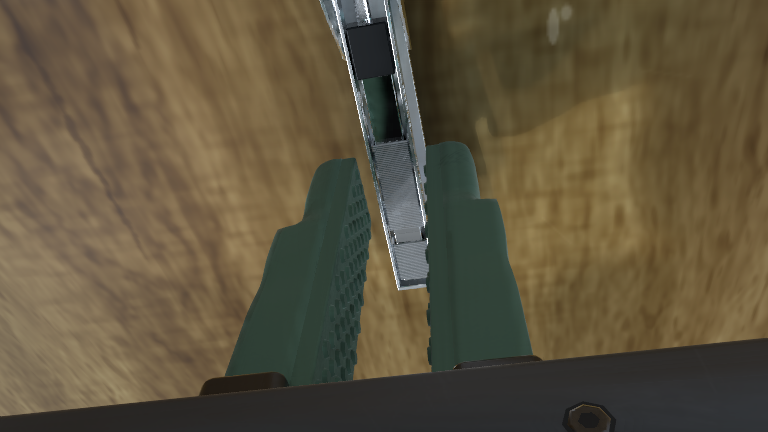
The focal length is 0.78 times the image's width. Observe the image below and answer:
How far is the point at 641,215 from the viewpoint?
0.190 metres

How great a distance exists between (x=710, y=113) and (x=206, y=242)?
0.511ft

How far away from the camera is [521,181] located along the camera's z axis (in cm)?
18.1

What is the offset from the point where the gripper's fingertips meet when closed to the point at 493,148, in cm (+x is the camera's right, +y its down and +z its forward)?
(2.8, -1.2, 2.0)

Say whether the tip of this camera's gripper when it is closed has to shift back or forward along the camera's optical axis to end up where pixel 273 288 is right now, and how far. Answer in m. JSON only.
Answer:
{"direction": "back", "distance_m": 0.045}

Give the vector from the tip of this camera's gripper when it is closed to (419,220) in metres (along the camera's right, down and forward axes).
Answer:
(0.006, 0.009, 0.006)

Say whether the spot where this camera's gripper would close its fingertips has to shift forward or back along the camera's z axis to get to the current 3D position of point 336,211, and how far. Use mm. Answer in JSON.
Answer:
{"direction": "back", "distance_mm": 26}

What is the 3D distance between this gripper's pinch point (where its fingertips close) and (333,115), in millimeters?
29

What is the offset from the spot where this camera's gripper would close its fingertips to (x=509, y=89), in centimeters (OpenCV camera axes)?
(3.0, -2.6, 0.7)

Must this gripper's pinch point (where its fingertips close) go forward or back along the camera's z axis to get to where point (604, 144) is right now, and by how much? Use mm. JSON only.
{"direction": "forward", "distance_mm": 19}

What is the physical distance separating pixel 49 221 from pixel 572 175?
16.4 cm

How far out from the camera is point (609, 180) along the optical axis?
181 millimetres

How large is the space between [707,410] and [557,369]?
0.55 inches

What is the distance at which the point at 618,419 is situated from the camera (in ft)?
0.186

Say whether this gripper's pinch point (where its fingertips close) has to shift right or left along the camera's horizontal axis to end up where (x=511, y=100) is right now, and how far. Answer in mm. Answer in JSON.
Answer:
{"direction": "right", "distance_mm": 31}

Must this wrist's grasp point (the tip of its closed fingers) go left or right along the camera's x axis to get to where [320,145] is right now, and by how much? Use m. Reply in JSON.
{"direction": "left", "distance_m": 0.022}

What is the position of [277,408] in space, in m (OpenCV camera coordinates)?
(-0.012, 0.021, 0.066)

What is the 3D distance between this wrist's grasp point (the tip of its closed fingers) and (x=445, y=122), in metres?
0.027

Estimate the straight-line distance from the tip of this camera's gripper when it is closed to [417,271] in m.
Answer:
0.028

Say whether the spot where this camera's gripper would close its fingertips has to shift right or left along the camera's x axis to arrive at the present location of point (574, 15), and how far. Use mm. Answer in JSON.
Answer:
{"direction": "right", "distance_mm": 43}
